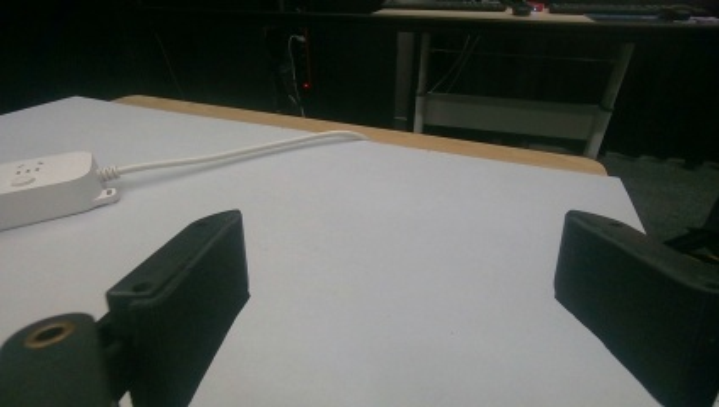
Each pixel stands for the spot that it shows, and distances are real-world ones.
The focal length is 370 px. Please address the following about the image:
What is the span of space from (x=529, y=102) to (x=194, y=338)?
6.107 ft

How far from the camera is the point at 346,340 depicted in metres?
0.207

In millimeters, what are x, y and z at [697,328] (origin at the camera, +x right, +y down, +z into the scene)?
(57, 21, 62)

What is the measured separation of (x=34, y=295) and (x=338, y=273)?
0.634 ft

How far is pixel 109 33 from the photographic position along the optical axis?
1316 millimetres

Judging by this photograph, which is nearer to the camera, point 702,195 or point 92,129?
point 92,129

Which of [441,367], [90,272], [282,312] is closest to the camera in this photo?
[441,367]

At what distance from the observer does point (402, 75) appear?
199.1cm

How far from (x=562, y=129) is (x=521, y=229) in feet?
5.216

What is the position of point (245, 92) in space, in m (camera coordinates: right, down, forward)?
(-0.508, -0.495, 1.643)

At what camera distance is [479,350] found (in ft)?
0.663

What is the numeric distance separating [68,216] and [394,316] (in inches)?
11.35

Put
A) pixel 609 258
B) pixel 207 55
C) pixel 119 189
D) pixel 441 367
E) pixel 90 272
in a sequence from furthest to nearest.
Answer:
1. pixel 207 55
2. pixel 119 189
3. pixel 90 272
4. pixel 441 367
5. pixel 609 258

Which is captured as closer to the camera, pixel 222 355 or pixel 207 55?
pixel 222 355

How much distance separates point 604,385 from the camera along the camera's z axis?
18.5 centimetres

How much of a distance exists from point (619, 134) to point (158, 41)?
7.946ft

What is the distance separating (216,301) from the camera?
7.8cm

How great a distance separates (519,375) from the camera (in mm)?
189

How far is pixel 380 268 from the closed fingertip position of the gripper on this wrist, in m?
0.152

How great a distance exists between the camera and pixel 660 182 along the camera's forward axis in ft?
6.233

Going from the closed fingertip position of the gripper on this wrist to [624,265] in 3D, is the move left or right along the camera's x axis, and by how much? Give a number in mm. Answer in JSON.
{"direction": "right", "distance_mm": 46}

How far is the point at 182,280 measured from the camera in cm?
6.4

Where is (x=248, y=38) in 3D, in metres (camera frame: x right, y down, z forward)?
(-0.460, -0.687, 1.527)

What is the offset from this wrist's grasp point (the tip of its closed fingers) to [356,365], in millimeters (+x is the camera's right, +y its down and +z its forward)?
(-10, 79, 81)

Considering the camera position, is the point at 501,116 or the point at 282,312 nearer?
the point at 282,312

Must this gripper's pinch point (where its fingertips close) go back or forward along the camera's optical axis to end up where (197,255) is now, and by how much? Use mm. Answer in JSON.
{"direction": "back", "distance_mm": 42}

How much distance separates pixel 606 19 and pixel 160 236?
1.292 meters
